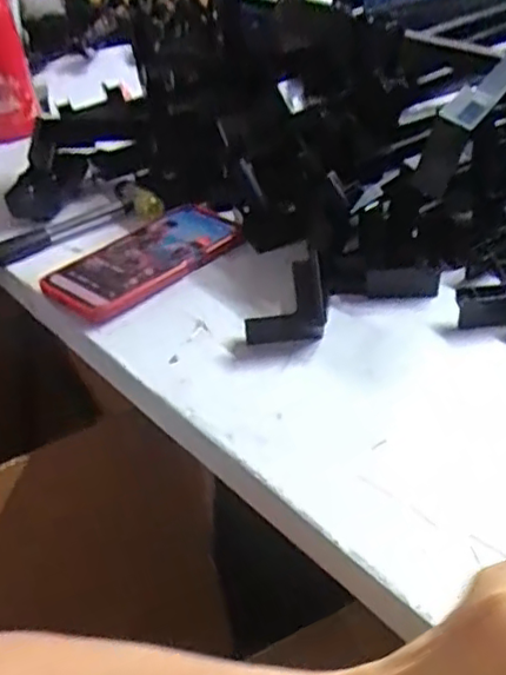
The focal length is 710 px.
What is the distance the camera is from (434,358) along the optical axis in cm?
47.9

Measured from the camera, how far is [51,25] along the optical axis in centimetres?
111.0

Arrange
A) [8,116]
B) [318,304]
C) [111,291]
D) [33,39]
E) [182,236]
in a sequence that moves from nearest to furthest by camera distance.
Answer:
[318,304] < [111,291] < [182,236] < [8,116] < [33,39]

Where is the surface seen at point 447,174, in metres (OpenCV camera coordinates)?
(0.156, -0.129, 0.570)

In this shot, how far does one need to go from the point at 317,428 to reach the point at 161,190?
14.55 inches

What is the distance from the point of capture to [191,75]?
712mm

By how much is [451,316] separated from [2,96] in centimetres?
59.3

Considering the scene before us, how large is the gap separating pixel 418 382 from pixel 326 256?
0.17m

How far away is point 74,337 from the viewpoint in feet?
1.76

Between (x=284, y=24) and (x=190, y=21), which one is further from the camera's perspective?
(x=190, y=21)

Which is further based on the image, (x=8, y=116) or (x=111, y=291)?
(x=8, y=116)

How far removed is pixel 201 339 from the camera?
521 millimetres

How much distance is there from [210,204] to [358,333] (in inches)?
9.31

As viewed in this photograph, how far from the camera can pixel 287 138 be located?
59.0 centimetres

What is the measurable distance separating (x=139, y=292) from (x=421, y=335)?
22.1 cm

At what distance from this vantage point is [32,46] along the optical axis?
3.795ft

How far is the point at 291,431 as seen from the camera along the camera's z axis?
1.412 feet

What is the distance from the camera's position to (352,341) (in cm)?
50.1

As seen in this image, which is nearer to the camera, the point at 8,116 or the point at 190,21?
the point at 8,116

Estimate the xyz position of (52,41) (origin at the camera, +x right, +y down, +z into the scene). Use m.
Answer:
(-0.306, -0.451, 1.152)

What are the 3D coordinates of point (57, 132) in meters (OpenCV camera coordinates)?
(-0.198, -0.207, 0.757)

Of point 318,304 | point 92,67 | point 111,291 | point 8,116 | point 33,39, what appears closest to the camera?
point 318,304

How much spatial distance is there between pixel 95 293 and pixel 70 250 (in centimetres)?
9.7
